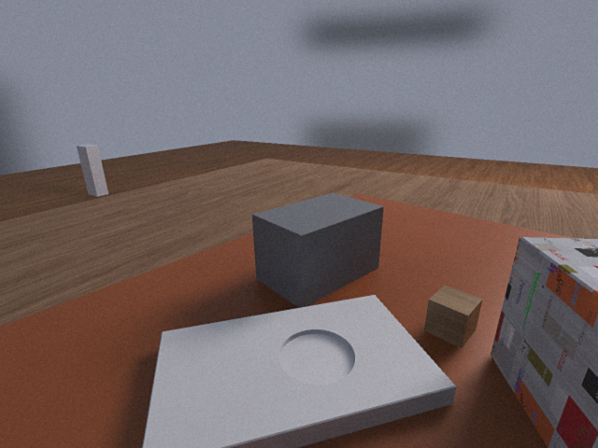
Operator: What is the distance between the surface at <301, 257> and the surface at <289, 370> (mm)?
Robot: 67
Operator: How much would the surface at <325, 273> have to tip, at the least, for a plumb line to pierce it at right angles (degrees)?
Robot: 90
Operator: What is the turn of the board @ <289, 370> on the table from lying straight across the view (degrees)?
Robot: 15
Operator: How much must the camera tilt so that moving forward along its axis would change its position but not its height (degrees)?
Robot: 21
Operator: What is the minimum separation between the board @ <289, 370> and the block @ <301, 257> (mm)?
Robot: 12
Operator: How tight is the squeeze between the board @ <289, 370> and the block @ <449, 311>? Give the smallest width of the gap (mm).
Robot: 18
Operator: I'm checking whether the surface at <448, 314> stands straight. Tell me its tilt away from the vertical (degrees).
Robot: 1
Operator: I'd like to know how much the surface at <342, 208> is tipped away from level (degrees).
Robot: 0
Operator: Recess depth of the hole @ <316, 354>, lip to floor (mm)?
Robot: 3
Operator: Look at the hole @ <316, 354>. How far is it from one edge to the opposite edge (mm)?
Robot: 38
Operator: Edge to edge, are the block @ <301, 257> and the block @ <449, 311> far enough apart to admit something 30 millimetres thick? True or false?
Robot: true
